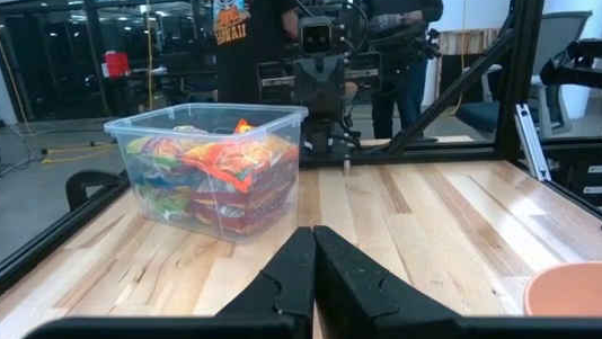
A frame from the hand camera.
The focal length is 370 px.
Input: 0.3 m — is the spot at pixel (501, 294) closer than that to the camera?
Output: no
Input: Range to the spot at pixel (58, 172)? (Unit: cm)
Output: Roughly 347.8 cm.
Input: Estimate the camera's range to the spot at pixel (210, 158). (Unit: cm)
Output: 45.4 cm from the camera.
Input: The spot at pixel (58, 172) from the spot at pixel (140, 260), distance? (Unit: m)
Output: 3.754 m
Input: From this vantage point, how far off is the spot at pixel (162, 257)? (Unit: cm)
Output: It's 45.0 cm away.
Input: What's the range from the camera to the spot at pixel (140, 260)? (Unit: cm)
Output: Its depth is about 44.3 cm.
